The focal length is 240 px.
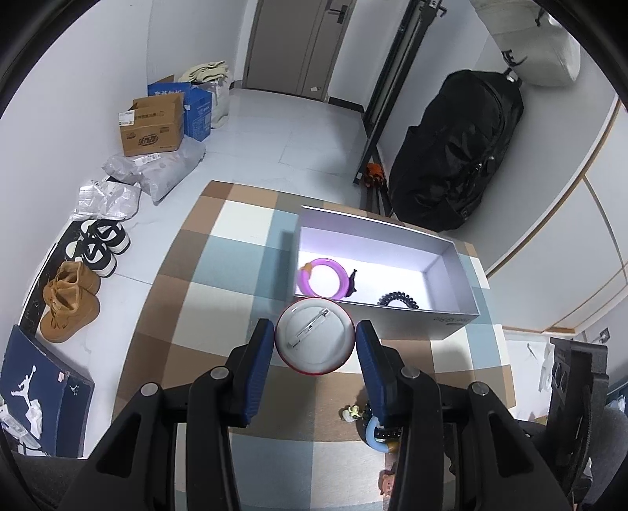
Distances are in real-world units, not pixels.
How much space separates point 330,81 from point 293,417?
8.159ft

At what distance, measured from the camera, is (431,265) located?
10.94 inches

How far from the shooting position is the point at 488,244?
1.410 ft

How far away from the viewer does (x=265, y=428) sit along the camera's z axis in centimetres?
15.4

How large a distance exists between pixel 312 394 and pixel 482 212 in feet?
1.76

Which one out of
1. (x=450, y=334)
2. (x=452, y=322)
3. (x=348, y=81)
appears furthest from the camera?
(x=348, y=81)

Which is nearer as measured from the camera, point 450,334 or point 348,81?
point 450,334

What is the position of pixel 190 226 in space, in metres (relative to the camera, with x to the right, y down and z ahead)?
(-0.139, -0.047, 0.247)

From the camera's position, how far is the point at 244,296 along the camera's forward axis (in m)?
0.22

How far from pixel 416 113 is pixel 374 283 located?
96.7 cm

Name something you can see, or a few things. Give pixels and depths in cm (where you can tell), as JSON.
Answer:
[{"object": "grey cardboard box", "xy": [455, 275], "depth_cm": 23.6}, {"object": "round pin badge", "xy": [314, 334], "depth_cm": 12.3}, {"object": "black bag", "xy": [459, 153], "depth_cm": 37.6}, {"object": "dark coiled hair tie", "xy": [399, 297]}, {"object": "purple bangle", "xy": [324, 278]}]

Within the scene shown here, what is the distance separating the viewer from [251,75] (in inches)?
68.51

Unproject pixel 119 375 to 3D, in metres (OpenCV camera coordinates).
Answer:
(-0.516, 0.284, 0.440)

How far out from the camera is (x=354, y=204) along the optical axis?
3.430 ft

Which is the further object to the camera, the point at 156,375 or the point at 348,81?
the point at 348,81

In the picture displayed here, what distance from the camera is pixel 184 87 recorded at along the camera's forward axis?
2.472ft

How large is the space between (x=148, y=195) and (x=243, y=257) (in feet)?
2.85

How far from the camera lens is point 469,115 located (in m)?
0.33
